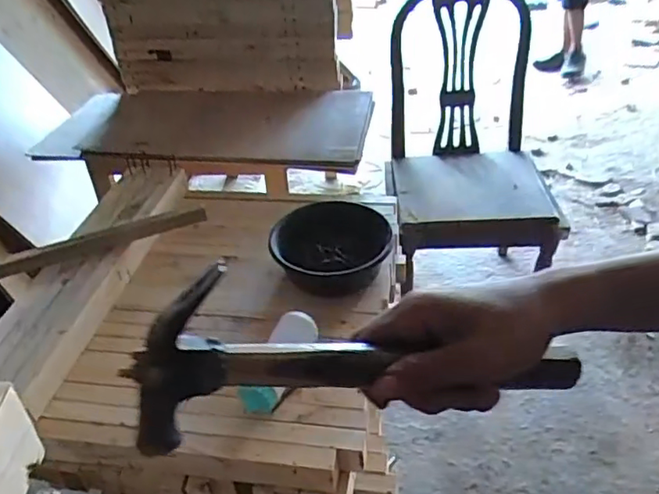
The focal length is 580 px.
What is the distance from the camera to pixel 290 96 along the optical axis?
2061 mm

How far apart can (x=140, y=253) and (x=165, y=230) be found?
0.07 m

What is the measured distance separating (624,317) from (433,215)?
135.8 cm

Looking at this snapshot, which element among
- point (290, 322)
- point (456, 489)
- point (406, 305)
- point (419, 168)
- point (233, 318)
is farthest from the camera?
point (419, 168)

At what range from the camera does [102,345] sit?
1.11 m

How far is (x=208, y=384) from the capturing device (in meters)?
0.31

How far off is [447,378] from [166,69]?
2.03 metres

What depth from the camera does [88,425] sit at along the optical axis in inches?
37.93

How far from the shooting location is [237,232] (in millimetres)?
1397

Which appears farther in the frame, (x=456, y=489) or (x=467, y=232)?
(x=467, y=232)

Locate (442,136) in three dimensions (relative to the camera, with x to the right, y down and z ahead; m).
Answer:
(0.400, -0.393, 2.071)

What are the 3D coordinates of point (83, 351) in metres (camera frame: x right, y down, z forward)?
(-0.460, 0.195, 1.092)

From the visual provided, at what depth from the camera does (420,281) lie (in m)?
2.27

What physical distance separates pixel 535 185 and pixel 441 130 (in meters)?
0.41

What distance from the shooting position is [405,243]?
176.9 centimetres

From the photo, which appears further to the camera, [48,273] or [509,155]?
[509,155]

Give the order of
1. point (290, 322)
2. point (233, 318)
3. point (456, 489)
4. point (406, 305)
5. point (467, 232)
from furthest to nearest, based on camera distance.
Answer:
point (467, 232)
point (456, 489)
point (233, 318)
point (290, 322)
point (406, 305)

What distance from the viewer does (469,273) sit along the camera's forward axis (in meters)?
2.34

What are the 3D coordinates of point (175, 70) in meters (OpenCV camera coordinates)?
(-0.554, -0.635, 2.103)

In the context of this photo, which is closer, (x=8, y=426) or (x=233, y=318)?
(x=8, y=426)

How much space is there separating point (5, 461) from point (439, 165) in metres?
1.78

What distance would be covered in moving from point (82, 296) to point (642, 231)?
2.22m

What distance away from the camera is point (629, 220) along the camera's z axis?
2492 mm
